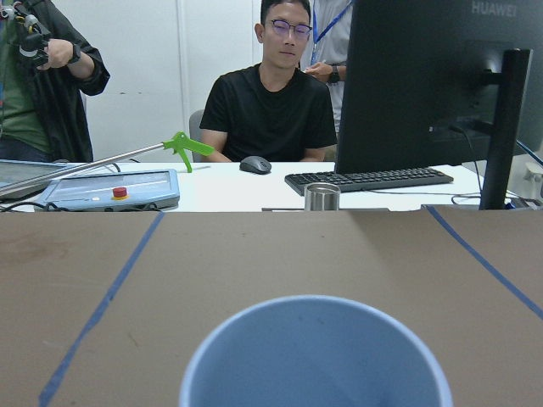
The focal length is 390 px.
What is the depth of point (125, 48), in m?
2.278
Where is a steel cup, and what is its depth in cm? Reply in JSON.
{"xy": [323, 196], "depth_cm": 61.9}
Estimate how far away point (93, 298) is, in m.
0.375
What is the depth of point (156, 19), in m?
2.241
